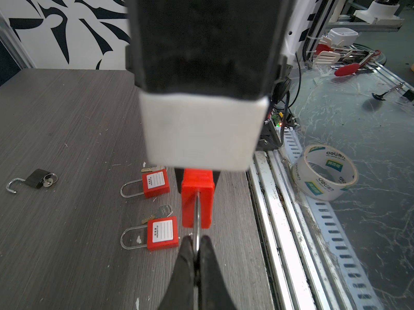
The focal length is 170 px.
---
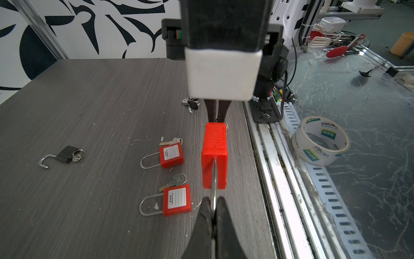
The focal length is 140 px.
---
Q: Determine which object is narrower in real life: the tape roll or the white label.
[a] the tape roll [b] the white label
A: b
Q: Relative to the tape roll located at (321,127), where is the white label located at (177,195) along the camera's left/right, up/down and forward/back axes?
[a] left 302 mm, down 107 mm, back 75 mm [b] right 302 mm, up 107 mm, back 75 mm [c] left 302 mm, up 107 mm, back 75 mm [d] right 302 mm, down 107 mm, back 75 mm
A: a
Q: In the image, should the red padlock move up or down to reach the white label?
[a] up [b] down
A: b
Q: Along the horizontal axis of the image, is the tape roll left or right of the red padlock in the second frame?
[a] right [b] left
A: a
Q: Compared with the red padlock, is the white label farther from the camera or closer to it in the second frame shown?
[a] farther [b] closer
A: a
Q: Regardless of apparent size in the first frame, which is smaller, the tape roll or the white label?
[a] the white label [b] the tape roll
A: a
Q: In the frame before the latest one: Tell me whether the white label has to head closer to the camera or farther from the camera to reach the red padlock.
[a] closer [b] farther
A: a
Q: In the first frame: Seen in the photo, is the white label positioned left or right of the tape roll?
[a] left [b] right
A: a
